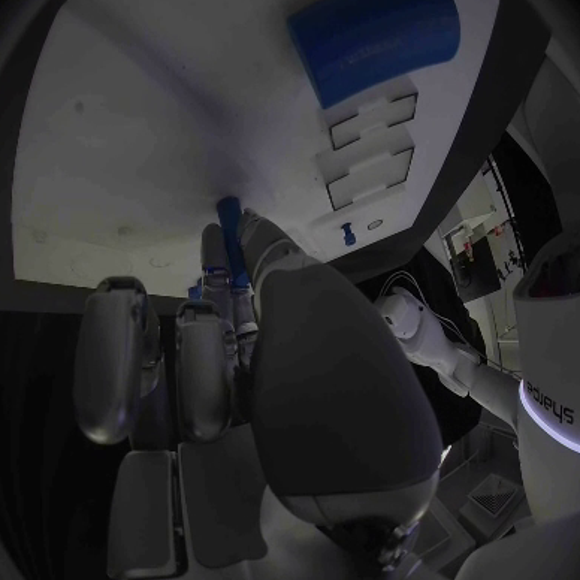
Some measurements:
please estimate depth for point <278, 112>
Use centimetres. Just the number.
9.0
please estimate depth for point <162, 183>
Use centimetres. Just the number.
9.0
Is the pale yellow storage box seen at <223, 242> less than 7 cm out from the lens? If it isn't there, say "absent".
absent
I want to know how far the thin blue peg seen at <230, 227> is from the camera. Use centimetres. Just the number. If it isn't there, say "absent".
12.3
